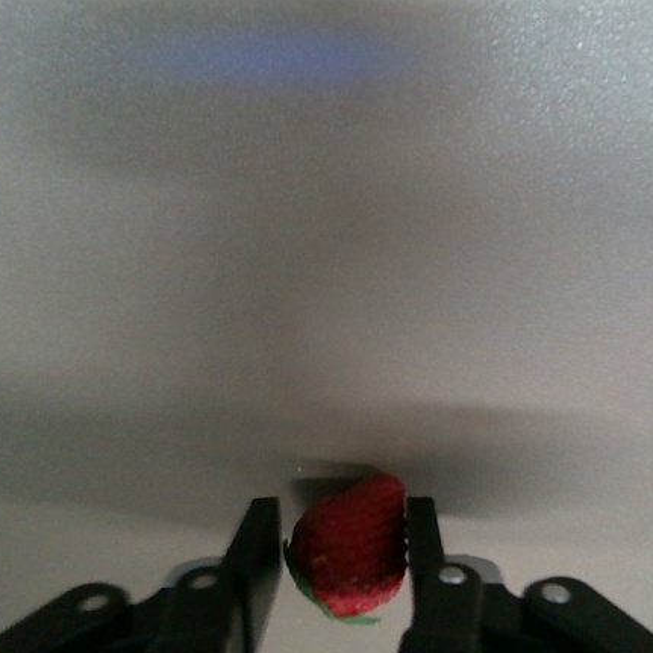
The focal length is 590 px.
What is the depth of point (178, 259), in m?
0.137
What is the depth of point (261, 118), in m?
0.123
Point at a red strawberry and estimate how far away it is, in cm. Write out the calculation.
Position in the image: (349, 549)
Endpoints: (332, 496), (382, 604)
Size in the image = √((382 − 332)² + (604 − 496)²) = 119 px
Actual size ≈ 2.8 cm
Depth = focal length × actual size ÷ size in the image = 590 × 2.8 ÷ 119 = 13.9 cm
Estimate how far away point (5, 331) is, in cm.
14.6
